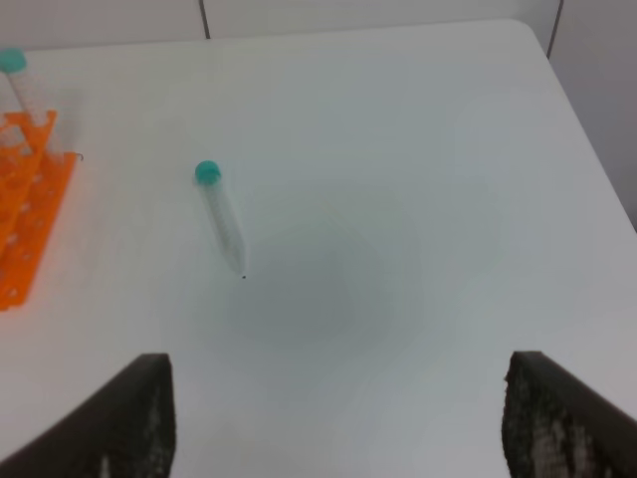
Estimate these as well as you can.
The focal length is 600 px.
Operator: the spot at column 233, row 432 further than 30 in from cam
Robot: no
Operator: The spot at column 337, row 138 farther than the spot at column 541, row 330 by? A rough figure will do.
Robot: About 5 in further away.
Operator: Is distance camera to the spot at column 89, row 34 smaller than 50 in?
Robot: yes
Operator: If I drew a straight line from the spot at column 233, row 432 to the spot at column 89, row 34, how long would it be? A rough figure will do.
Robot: Around 19 in.
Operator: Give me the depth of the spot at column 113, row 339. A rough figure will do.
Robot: Maybe 17 in.
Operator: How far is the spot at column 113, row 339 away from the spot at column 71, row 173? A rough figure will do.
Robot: Close to 7 in.
